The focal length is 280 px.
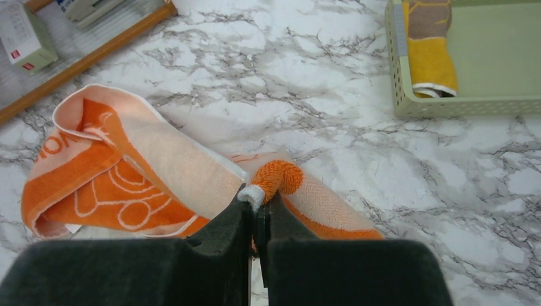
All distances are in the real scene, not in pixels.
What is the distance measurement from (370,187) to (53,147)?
0.479m

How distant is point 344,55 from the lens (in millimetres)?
453

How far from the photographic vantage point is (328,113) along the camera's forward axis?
434 mm

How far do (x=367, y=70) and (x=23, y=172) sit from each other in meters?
0.592

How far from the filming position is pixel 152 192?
416 mm

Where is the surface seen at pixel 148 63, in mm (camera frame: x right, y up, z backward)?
(-217, 160, -479)

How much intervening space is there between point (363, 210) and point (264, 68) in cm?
27.4

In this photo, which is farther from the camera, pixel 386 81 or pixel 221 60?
pixel 221 60

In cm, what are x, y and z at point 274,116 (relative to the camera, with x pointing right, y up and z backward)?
(0.3, 6.1, -44.0)

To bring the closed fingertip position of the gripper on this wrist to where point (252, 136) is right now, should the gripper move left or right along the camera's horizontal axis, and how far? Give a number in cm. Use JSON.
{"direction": "left", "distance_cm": 2.5}

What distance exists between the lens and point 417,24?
0.376 metres

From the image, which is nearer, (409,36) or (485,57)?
(409,36)

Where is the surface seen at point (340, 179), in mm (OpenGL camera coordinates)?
(101, -36, -411)

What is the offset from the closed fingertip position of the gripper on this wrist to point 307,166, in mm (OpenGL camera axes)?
(59, 2, -269)

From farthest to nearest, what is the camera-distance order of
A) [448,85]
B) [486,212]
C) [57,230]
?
[57,230] → [486,212] → [448,85]

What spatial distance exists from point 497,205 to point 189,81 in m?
0.505

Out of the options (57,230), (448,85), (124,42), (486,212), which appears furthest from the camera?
(124,42)

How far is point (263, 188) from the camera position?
130mm

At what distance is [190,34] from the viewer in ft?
1.591

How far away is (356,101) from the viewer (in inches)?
17.10

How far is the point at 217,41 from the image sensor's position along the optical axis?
0.478 metres

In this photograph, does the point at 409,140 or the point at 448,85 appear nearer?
the point at 448,85

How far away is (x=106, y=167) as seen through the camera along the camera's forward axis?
0.428 metres

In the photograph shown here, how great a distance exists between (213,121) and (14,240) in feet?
1.194

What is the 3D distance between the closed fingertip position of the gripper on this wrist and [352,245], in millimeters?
117

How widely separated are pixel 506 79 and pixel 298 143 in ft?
1.093

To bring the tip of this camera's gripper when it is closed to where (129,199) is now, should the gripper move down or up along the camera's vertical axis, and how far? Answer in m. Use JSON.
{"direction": "down", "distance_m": 0.049}
